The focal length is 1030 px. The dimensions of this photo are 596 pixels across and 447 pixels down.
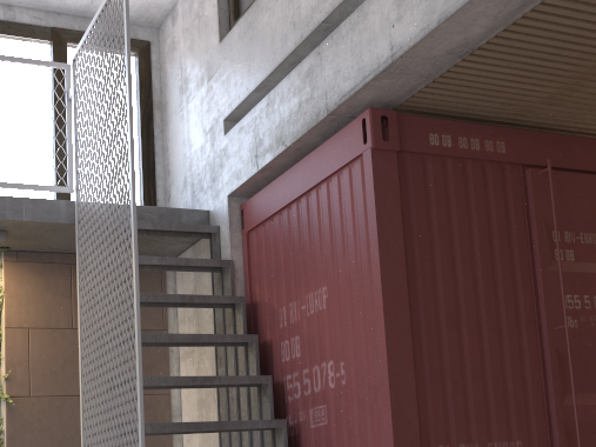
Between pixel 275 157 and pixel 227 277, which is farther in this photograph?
pixel 227 277

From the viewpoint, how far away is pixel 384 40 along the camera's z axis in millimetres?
5336

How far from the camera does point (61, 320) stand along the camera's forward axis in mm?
7763

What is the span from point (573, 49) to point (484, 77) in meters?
0.49

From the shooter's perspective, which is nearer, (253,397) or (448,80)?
(448,80)

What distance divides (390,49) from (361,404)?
1.89 metres

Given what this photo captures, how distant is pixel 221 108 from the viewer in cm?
749

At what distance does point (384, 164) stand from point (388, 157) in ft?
0.16

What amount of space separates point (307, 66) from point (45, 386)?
3167 mm

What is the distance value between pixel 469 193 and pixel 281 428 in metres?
1.83

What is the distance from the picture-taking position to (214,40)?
303 inches

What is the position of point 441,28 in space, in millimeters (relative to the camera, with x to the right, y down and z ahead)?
(677, -909, 4910)

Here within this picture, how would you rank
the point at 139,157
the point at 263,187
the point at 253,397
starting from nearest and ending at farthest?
1. the point at 253,397
2. the point at 263,187
3. the point at 139,157

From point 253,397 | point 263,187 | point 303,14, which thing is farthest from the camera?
point 263,187

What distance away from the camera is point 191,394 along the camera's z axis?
307 inches

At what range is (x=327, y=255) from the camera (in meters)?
6.06

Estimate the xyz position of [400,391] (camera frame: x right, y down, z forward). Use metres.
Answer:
(0.53, 0.87, 5.30)

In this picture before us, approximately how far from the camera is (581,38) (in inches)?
201

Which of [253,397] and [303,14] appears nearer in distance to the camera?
[303,14]

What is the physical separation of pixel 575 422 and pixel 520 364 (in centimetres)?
47

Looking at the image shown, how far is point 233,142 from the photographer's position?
724 centimetres

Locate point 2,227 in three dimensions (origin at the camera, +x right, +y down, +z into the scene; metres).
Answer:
(-1.99, 0.04, 7.16)

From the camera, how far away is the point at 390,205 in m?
5.57
